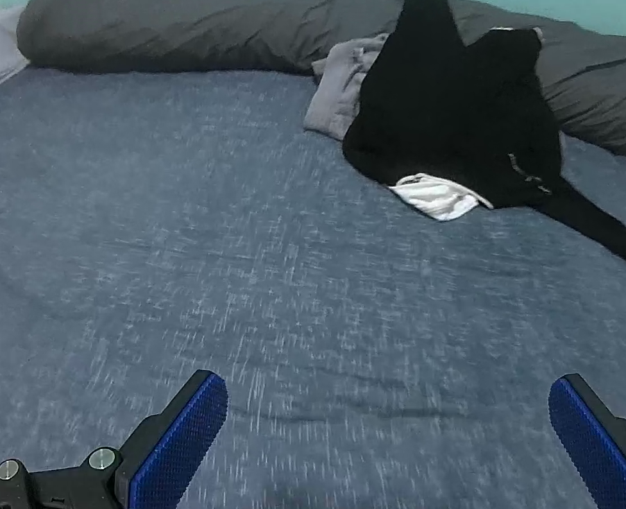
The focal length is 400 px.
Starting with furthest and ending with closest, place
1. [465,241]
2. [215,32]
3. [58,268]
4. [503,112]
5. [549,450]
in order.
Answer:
[215,32]
[503,112]
[465,241]
[58,268]
[549,450]

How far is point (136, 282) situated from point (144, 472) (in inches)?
12.45

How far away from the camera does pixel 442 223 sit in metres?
0.464

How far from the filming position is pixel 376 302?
368 millimetres

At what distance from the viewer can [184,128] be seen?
0.548 metres

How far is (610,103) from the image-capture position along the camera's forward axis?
60.5cm

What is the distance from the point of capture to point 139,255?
0.379 meters

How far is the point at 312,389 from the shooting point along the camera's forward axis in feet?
0.983

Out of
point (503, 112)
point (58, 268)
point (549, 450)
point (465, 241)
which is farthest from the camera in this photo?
point (503, 112)

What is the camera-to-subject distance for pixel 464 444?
27.0 cm

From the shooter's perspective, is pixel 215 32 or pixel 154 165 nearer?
pixel 154 165

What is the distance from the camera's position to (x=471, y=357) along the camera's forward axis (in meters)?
0.331

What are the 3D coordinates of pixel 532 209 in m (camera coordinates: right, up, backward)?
(0.315, 0.067, -0.508)

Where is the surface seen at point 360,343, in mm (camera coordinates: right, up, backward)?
(40, -77, -335)

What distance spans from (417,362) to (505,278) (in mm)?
163

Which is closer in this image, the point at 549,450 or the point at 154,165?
the point at 549,450

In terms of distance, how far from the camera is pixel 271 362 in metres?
0.315

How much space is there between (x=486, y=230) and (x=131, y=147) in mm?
499

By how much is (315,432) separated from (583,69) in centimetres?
82.4

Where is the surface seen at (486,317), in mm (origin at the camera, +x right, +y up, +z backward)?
(172, -64, -366)

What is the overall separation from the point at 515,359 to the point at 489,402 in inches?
2.36

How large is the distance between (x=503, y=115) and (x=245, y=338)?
1.647 ft

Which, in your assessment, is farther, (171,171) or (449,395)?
(171,171)
